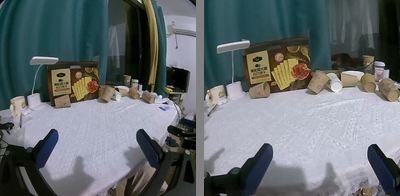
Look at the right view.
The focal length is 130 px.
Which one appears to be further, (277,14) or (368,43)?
(368,43)

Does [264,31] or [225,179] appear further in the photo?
[264,31]

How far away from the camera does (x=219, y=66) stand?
64.5cm

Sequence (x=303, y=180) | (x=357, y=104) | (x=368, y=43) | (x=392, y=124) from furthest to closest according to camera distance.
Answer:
(x=368, y=43), (x=357, y=104), (x=392, y=124), (x=303, y=180)

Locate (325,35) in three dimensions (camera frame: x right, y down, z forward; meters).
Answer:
(0.118, -0.346, 0.614)

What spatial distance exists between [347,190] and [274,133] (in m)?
0.227

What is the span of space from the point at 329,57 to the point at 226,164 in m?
0.691

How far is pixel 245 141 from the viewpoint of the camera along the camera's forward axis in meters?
0.291

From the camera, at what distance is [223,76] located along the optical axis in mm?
670

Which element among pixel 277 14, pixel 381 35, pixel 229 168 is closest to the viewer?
pixel 229 168

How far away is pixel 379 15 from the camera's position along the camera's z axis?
952 mm

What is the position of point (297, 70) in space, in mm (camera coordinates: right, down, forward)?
(-25, -136, 602)

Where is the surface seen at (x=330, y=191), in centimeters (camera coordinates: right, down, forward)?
(4.9, 17.9, 18.7)

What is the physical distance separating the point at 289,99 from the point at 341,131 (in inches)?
11.58

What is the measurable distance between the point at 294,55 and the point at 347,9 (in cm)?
99.2

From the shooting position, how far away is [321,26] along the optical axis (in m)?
0.589

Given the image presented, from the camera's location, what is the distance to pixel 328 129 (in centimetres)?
30.5

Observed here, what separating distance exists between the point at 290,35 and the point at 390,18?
3.354 ft

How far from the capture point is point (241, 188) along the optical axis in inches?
2.13

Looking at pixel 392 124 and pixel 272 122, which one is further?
pixel 272 122

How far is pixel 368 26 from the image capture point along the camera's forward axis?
1.144m

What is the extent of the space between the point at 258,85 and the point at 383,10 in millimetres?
1393

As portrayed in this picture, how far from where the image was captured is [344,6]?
1.005 meters
